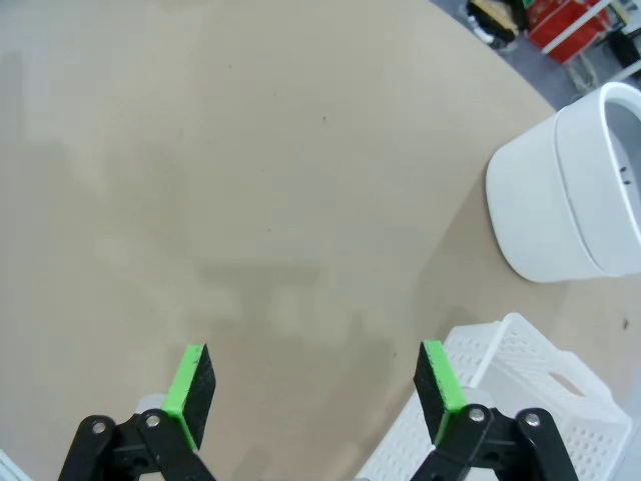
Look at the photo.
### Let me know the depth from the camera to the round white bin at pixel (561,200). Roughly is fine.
20 cm

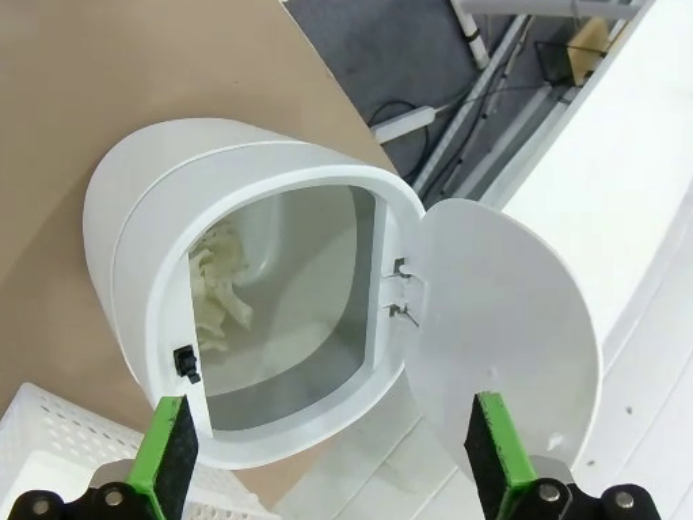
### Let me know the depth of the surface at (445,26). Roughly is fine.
152 cm

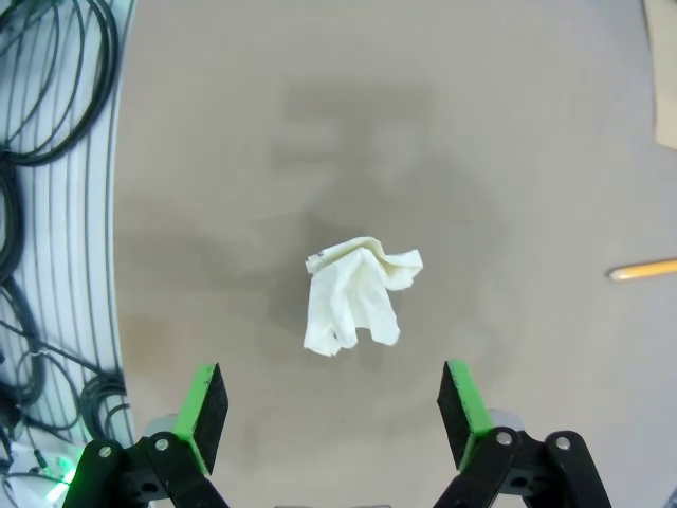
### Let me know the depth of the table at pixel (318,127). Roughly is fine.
20 cm

